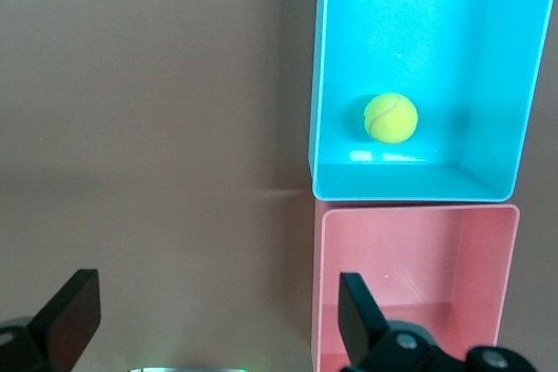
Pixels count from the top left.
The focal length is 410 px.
the yellow-green tennis ball near (390,115) left-right relation to gripper: Right
forward gap from the fingertips along the gripper's axis to the yellow-green tennis ball near (390,115): 34.2 centimetres
wrist cam up-down from the gripper axis to the yellow-green tennis ball near (390,115): 4.2 centimetres up
